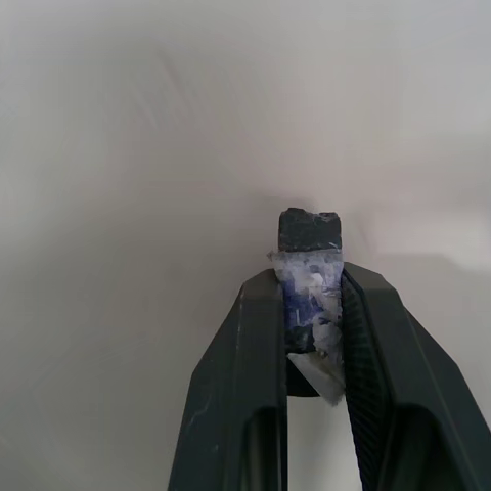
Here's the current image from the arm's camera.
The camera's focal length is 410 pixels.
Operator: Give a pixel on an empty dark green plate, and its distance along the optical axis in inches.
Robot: not found
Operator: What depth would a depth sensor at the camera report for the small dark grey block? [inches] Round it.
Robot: 4
